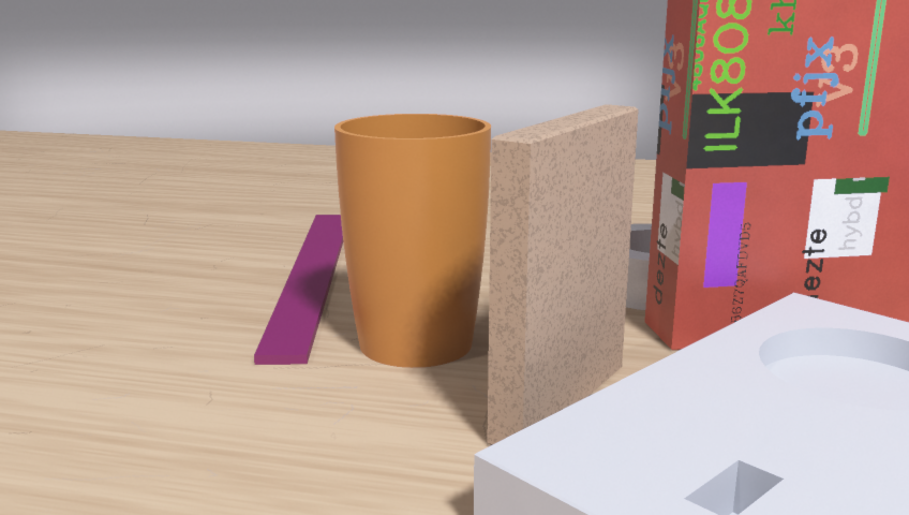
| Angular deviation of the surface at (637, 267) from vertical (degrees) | 0° |
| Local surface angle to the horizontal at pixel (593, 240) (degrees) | 90° |
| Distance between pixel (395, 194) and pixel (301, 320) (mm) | 73mm |
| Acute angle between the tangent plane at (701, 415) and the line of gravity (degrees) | 90° |
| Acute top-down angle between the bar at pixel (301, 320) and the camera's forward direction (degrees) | 2° |
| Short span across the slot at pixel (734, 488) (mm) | 10mm |
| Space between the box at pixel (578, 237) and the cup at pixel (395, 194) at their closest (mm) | 30mm |
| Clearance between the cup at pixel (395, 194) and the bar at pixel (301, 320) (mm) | 15mm |
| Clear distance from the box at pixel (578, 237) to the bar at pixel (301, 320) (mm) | 73mm |
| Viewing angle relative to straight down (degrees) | 72° |
